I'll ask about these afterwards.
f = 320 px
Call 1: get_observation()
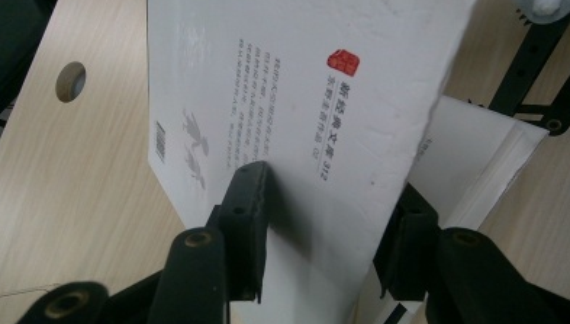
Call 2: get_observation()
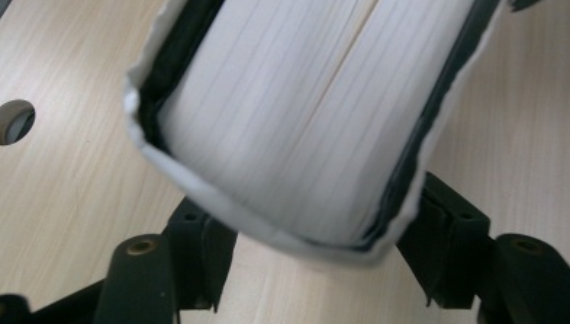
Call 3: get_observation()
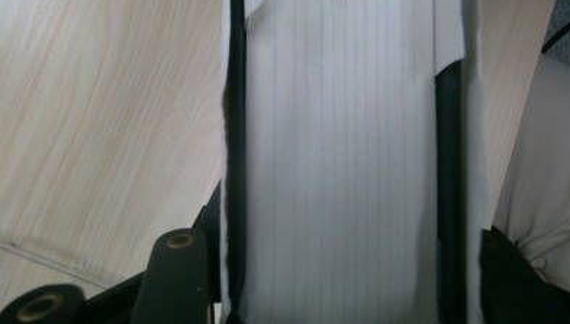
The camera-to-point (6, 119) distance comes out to 26.7 centimeters.
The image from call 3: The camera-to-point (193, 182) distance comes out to 26.0 centimeters.
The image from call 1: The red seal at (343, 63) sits 7.8 centimeters from the camera.
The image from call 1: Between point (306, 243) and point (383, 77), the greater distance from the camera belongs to point (306, 243).
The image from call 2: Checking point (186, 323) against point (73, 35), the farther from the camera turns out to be point (73, 35).
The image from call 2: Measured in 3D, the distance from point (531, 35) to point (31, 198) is 47.0 centimeters.
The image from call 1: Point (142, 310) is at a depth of 6.2 centimeters.
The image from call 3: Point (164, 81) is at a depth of 27.0 centimeters.
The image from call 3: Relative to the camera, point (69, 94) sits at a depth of 26.9 centimeters.
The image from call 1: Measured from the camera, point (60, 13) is 39.6 centimeters away.
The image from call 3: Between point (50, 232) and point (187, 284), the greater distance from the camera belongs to point (50, 232).
